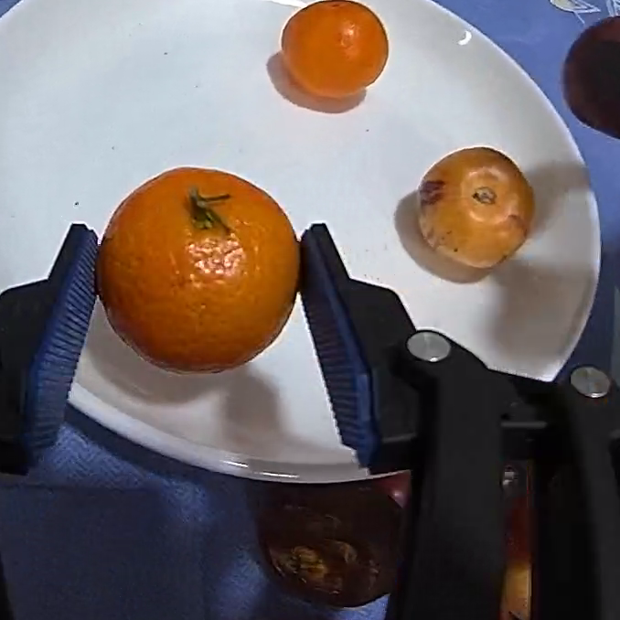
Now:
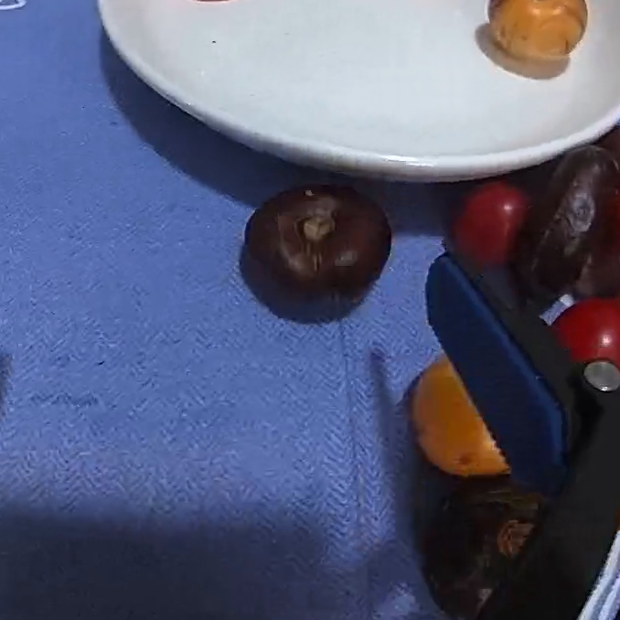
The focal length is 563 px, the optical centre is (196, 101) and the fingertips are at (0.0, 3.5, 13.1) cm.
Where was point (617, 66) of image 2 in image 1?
[561, 287]
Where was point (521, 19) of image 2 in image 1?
[457, 226]
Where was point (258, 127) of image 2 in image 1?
[112, 407]
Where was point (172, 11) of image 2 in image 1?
[28, 155]
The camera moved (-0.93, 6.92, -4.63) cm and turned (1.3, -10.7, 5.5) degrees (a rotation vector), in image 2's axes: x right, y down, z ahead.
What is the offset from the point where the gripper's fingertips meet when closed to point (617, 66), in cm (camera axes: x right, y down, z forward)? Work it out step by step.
In image 1: (561, 287)
Lens distortion: too large to triangulate
Depth ≈ 18.6 cm
Right of the camera ≈ 17.5 cm
Down from the camera ≈ -1.5 cm
From the fingertips = (right, down, depth) − fingertips = (17.5, -1.5, 18.6) − (0.0, 3.5, 13.1) = (17.5, -5.0, 5.5) cm
Between the fingers? no
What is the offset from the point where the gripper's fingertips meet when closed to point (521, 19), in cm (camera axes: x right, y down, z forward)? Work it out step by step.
In image 1: (457, 226)
Lens distortion: too large to triangulate
Depth ≈ 20.1 cm
Right of the camera ≈ 13.3 cm
Down from the camera ≈ -3.4 cm
From the fingertips = (right, down, depth) − fingertips = (13.3, -3.4, 20.1) − (0.0, 3.5, 13.1) = (13.3, -6.9, 7.0) cm
Between the fingers? no
